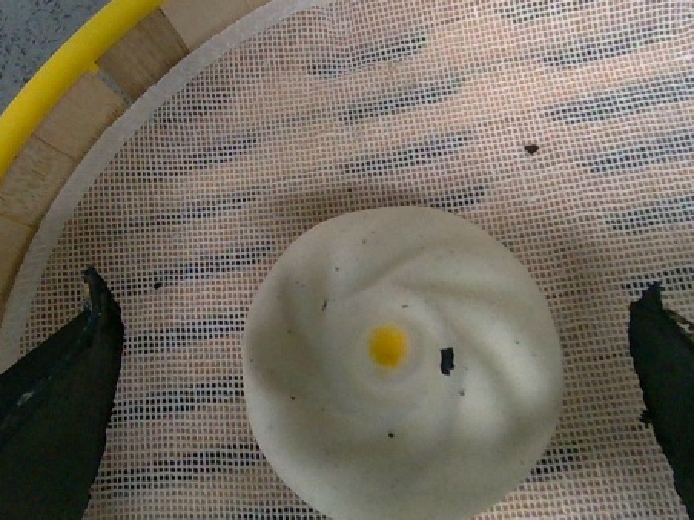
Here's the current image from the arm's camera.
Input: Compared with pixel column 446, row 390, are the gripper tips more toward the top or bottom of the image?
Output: Top.
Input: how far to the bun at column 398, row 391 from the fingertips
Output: 1.3 cm.
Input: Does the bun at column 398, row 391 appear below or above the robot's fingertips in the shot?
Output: Below.
